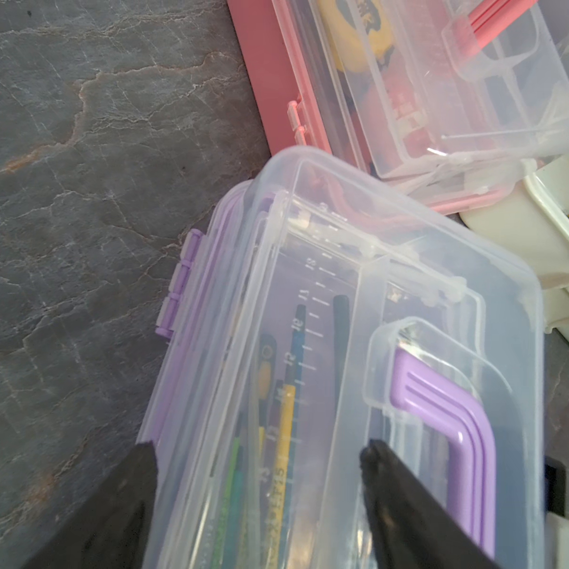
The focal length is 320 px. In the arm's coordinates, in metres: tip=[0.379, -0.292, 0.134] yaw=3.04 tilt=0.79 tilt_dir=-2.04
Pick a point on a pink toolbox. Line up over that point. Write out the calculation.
Pink toolbox: at (426, 89)
Going straight down, the gripper lands at: (188, 413)
Gap right in the image ≈ 0.101 m
Gap up in the image ≈ 0.160 m
Image right, in the arm's axes = (cos(yaw), sin(yaw)) = (cos(3.04), sin(3.04)) = (-0.995, 0.101)
Image up, in the arm's axes = (-sin(yaw), cos(yaw)) = (-0.101, -0.995)
Move = gap right · image right + gap up · image up = 0.101 · (-0.995, 0.101) + 0.160 · (-0.101, -0.995) = (-0.117, -0.149) m
Target = tip + move = (0.379, -0.292) + (-0.117, -0.149) = (0.262, -0.441) m
Distance to move = √((-0.117)² + (-0.149)²) = 0.189 m
Lined up to begin with (within 0.02 m)? 0.189 ≥ 0.02, so no
